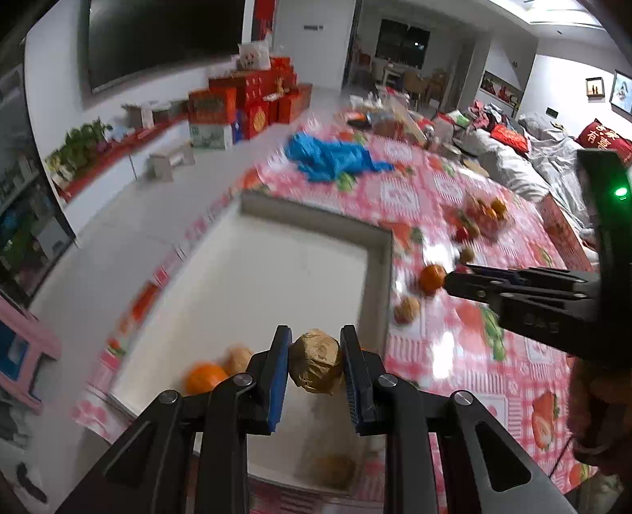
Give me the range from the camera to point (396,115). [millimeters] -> 779
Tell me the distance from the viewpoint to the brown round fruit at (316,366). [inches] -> 3.7
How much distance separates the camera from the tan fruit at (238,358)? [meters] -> 0.181
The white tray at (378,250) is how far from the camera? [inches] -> 12.5
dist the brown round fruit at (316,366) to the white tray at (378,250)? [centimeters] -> 24.4
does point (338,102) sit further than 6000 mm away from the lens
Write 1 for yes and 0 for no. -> 0
